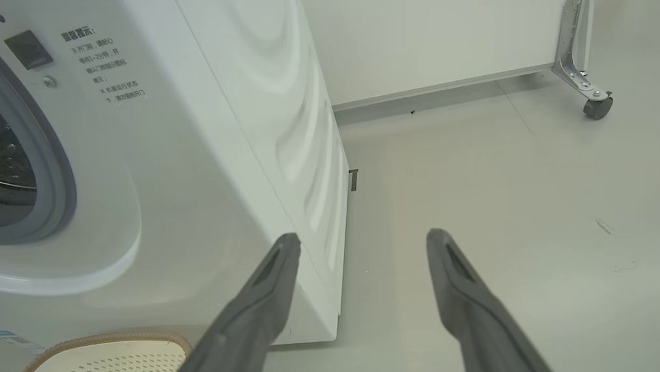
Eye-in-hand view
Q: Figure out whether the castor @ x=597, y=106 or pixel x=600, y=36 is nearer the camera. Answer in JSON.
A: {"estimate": "castor @ x=597, y=106"}
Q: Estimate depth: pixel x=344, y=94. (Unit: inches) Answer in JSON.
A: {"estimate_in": 35.8}
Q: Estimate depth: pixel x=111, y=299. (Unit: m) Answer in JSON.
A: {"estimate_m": 0.426}
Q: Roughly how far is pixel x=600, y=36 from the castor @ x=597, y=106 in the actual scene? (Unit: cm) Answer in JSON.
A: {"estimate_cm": 54.2}
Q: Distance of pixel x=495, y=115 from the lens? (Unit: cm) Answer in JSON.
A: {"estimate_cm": 83.9}
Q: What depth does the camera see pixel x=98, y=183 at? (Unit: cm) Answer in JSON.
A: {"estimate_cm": 31.2}
